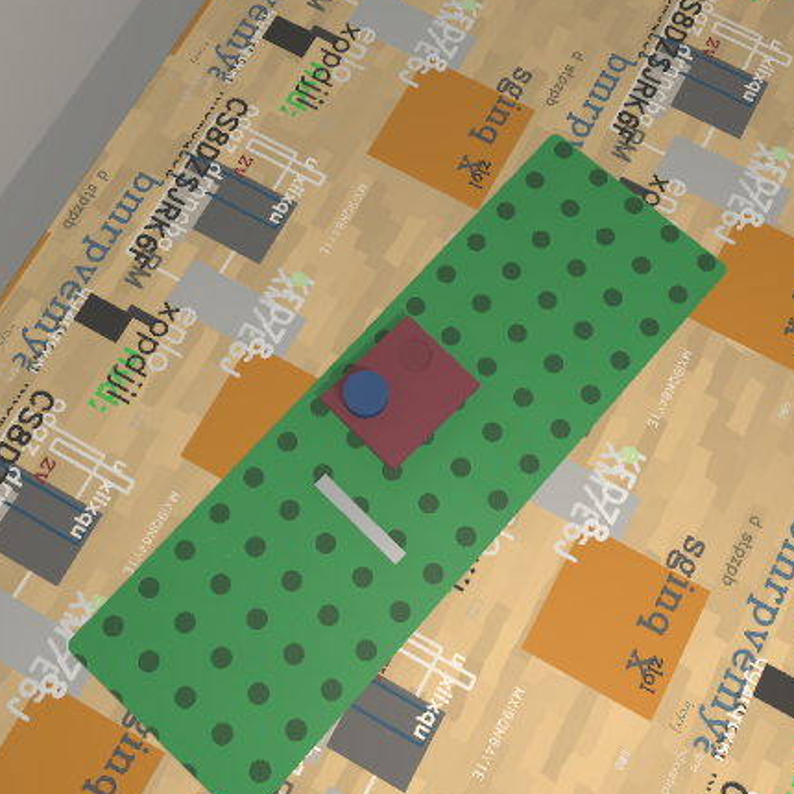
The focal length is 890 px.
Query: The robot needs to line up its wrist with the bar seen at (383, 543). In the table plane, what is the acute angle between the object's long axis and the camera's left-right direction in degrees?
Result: 44
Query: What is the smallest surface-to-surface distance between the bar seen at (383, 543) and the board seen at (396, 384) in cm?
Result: 4.4
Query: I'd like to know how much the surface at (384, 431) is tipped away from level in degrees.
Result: 0
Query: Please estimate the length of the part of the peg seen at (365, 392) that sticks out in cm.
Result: 1.7
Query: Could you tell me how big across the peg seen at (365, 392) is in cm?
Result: 4.1
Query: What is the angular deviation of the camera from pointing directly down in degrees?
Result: 15
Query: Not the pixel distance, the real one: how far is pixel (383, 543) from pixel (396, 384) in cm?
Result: 14.4
